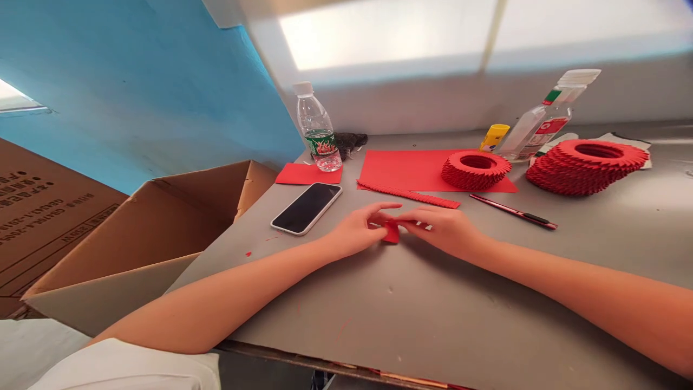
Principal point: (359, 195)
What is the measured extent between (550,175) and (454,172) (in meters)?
0.164

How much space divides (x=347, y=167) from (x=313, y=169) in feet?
0.292

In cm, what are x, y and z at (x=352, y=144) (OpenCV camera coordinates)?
(-2.2, -20.6, 51.2)

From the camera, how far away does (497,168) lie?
0.303 meters

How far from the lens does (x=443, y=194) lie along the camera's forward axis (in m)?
0.336

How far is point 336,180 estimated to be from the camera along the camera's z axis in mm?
401

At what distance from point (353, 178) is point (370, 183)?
2.07 inches

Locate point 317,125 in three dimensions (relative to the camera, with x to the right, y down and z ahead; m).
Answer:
(-0.084, -0.185, 0.336)

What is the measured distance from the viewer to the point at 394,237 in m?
0.258

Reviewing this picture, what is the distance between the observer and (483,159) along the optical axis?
343 millimetres

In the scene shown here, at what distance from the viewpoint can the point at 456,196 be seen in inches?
13.04

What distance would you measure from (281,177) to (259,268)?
28.7 cm

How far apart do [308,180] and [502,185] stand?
0.407 meters

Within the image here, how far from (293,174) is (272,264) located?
0.296m

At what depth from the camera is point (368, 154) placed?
1.601ft

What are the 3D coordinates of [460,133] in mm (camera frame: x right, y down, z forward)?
(307, -253, 515)

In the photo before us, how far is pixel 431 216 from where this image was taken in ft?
0.662

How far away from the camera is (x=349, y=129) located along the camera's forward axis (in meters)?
0.549
